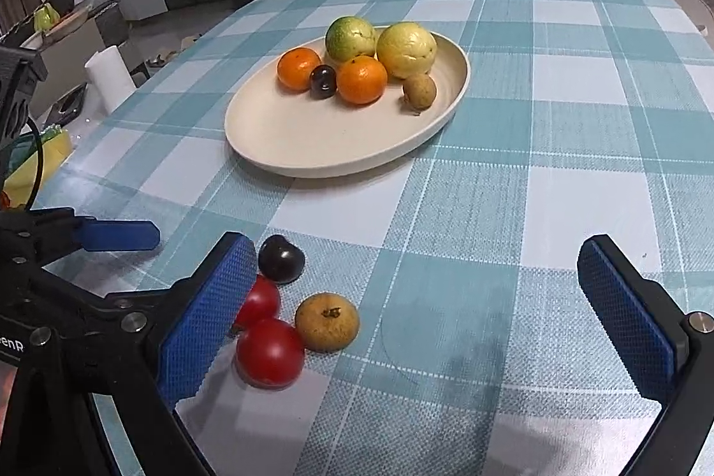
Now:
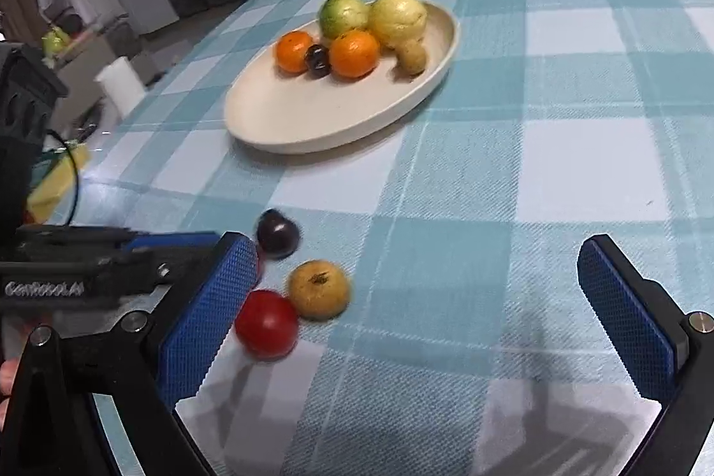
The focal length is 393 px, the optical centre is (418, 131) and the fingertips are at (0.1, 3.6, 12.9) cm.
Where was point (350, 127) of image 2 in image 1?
[359, 158]
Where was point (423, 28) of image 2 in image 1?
[432, 62]
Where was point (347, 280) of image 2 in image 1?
[357, 314]
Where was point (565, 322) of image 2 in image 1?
[564, 363]
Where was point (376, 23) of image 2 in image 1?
[386, 52]
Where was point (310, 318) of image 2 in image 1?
[317, 350]
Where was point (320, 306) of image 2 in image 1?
[330, 339]
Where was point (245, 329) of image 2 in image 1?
[249, 355]
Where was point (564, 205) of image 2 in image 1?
[566, 253]
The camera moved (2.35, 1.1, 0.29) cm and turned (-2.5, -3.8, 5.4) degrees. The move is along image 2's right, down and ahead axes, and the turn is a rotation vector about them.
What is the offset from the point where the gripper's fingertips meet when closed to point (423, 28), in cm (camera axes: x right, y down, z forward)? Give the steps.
Same point in image 1: (432, 62)
Lens distortion: small
Without the rotation = (432, 62) rotated by (2.5, 3.8, -5.4) degrees = (451, 42)
Parallax in x = 451 - 423 = 28 px
Pixels from centre = 451 - 418 = 33 px
Depth = (focal length * move right - pixels from centre * move ahead) / parallax = (393 * 2.35 - 33 * 0.29) / 28 = (923.55 - 9.57) / 28 = 913.98 / 28 = 32.6 cm
Right of the camera: about 0.5 cm
Down from the camera: about -8.7 cm
Offset = (right, down, depth) - fingertips = (0.5, -8.7, 32.6) - (0.1, 3.6, 12.9) = (0.4, -12.3, 19.7) cm
Between the fingers? no
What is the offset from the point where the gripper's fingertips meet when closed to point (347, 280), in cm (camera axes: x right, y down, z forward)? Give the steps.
Same point in image 1: (357, 314)
Lens distortion: noticeable, but triangulation still works here
Without the rotation = (357, 314) rotated by (2.5, 3.8, -5.4) degrees = (401, 296)
Parallax in x = 401 - 347 = 54 px
Pixels from centre = 401 - 418 = -17 px
Depth = (focal length * move right - pixels from centre * move ahead) / parallax = (393 * 2.35 - (-17) * 0.29) / 54 = (923.55 - (-4.93)) / 54 = 928.48 / 54 = 17.2 cm
Right of the camera: about -3.3 cm
Down from the camera: about 6.9 cm
Offset = (right, down, depth) - fingertips = (-3.3, 6.9, 17.2) - (0.1, 3.6, 12.9) = (-3.4, 3.3, 4.3) cm
Between the fingers? no
